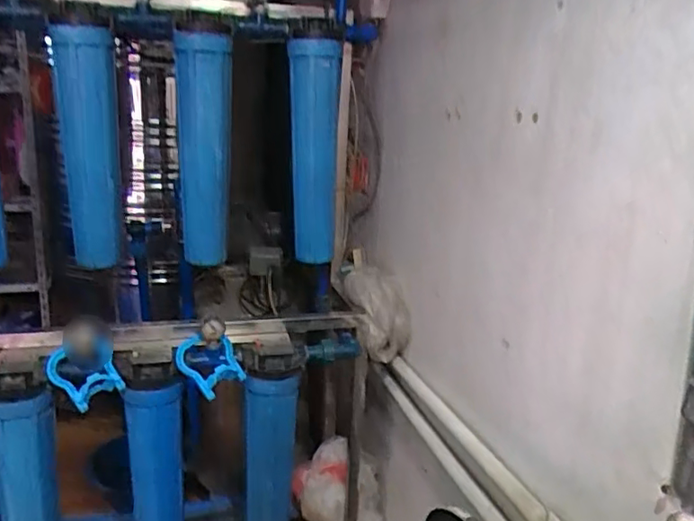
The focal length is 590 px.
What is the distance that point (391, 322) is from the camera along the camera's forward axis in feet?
4.687

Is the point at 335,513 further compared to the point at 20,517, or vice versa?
the point at 335,513

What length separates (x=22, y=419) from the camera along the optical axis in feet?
3.780

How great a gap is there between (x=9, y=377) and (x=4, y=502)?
0.301 meters

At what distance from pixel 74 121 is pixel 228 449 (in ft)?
3.293

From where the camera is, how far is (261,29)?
4.438 ft

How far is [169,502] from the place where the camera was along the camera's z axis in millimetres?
1351

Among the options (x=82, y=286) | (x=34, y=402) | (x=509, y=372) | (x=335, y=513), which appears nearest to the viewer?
(x=509, y=372)

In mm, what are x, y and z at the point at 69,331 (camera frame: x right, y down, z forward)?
(-564, 143, 1200)

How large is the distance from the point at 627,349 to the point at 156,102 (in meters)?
1.818

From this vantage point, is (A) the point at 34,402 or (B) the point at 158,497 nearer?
(A) the point at 34,402

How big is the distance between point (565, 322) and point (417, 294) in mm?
577

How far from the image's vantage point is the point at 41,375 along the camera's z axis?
3.787 ft

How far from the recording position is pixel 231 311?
1.844 m

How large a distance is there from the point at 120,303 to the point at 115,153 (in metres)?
1.053

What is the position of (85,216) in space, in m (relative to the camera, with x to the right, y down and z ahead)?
(-0.578, -0.098, 1.306)

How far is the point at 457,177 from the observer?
3.991ft

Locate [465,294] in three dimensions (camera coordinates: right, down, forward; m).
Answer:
(0.247, 0.071, 1.236)

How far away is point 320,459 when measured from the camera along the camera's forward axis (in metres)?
1.701

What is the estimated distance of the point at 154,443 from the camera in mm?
1264

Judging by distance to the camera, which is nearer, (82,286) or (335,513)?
(335,513)

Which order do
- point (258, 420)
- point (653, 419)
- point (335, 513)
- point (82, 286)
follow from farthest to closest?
point (82, 286) → point (335, 513) → point (258, 420) → point (653, 419)

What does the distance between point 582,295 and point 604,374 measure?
4.12 inches
